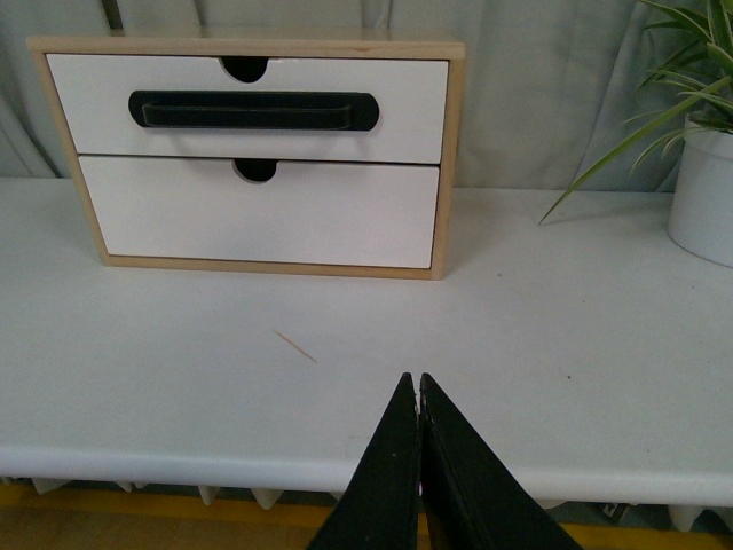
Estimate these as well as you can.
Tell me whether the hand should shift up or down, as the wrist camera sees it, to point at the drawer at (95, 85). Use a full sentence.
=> In the wrist camera frame, the gripper points at the drawer at (95, 85) by going up.
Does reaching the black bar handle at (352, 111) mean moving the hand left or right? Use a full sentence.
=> With the gripper as reference, the black bar handle at (352, 111) sits to the left.
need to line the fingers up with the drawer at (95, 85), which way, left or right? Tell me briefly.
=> The drawer at (95, 85) lies to the gripper's left.
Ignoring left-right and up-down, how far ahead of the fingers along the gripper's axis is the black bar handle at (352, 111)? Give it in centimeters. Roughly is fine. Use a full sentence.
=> The black bar handle at (352, 111) lies ahead of the gripper tips, along the gripper axis, by 30 cm.
